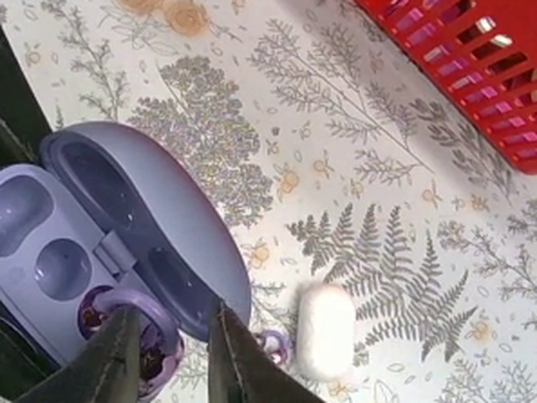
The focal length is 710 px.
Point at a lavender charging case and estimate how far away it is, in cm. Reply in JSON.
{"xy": [113, 214], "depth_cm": 15.6}
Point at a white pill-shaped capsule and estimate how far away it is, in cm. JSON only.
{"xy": [326, 340], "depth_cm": 48.3}
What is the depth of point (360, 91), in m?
0.541
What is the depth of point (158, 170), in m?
0.146
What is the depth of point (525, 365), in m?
0.533
